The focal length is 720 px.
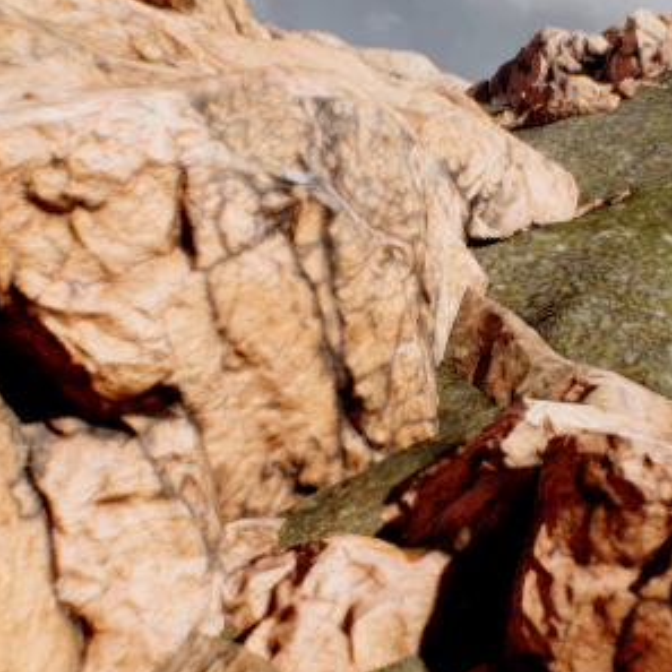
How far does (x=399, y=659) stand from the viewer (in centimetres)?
2093

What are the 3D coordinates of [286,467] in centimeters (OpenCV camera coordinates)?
(-160, 483, 2765)

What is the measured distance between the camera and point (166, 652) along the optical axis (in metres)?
21.6

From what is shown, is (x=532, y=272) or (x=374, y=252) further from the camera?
(x=532, y=272)

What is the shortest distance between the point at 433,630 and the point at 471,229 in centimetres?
2957

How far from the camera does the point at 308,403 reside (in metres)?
27.4

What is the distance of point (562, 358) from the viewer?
34.3m

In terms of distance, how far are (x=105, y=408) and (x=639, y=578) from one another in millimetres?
16000

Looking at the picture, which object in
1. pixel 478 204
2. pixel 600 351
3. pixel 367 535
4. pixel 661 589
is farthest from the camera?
pixel 478 204

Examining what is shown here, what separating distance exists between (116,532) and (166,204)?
9.86 meters

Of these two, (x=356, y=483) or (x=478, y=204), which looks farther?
(x=478, y=204)

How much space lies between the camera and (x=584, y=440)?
68.0 feet

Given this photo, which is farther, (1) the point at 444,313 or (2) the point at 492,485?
(1) the point at 444,313

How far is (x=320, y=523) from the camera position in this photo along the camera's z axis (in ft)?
88.0

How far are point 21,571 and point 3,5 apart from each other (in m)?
23.0

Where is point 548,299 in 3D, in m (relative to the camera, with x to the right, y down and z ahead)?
(12.07, -2.05, 39.16)

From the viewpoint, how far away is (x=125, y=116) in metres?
23.4

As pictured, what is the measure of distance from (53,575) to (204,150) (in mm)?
13544

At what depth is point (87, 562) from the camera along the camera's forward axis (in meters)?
22.1

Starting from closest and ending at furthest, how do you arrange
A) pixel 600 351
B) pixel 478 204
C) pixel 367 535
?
1. pixel 367 535
2. pixel 600 351
3. pixel 478 204

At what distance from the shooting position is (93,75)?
100 feet

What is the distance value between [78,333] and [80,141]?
5486 millimetres

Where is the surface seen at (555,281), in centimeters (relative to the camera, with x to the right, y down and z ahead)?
(1297, -319, 4071)
